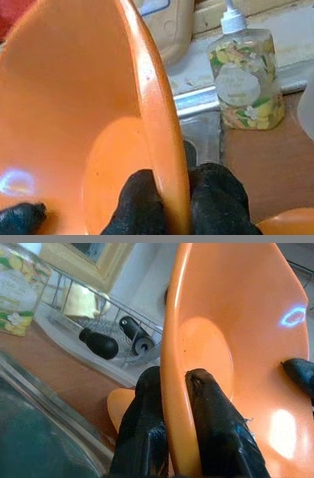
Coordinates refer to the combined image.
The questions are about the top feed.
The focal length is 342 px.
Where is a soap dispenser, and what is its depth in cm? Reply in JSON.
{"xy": [244, 85], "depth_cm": 43.1}
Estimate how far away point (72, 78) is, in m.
0.193
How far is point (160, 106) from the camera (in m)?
0.082
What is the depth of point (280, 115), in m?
0.450
